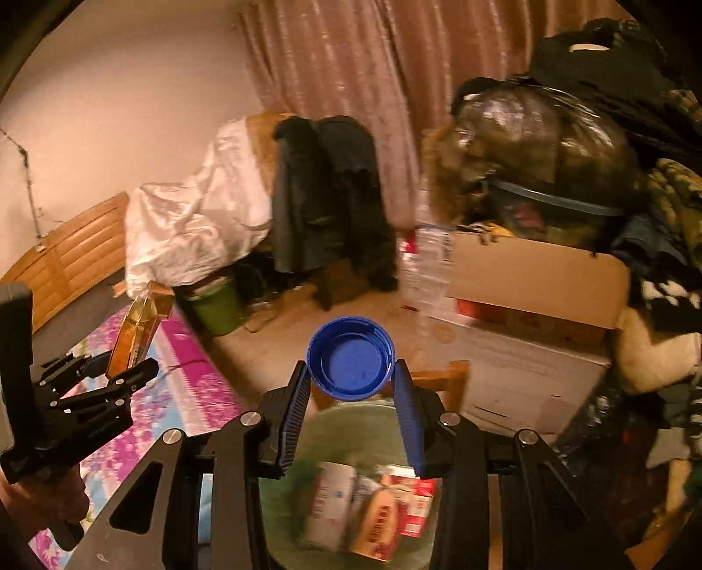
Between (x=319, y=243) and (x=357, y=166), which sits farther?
(x=319, y=243)

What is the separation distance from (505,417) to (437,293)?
499 millimetres

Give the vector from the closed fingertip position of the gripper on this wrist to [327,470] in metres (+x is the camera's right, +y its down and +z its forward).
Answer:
(-0.035, 0.217, 0.212)

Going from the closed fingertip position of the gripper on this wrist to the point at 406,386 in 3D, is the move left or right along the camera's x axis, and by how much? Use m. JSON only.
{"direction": "right", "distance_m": 0.021}

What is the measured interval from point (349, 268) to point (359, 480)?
128.1 centimetres

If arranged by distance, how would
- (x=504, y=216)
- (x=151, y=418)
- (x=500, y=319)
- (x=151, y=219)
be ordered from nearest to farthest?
(x=151, y=418) < (x=504, y=216) < (x=500, y=319) < (x=151, y=219)

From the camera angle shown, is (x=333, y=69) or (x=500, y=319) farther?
(x=333, y=69)

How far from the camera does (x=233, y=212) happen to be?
53.16 inches

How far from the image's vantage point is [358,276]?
1.576 m

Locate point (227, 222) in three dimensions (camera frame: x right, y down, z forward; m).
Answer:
(-0.663, -0.413, 1.310)

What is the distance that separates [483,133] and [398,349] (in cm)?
99.7

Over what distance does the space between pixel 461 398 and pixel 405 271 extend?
986 millimetres

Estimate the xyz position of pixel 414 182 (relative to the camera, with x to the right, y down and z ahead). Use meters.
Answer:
(0.273, -0.499, 1.055)

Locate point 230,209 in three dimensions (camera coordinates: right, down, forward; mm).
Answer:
(-681, -507, 1361)

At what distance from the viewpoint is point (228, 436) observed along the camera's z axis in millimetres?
68

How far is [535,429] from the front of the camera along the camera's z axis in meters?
0.574

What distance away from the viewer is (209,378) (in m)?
0.474

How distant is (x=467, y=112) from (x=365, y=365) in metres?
0.460

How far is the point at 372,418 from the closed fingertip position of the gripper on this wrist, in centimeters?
24.6

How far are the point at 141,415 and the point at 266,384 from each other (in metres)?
0.770

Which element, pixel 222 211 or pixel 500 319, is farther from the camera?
pixel 222 211

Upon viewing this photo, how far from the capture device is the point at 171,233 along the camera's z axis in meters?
1.185

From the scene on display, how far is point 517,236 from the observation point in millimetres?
438

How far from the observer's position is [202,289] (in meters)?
1.279

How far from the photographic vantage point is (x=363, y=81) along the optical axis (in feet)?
2.973

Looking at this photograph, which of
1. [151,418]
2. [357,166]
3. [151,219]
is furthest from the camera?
[151,219]

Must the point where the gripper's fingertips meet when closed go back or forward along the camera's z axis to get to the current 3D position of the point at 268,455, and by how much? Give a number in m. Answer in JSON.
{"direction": "back", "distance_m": 0.063}
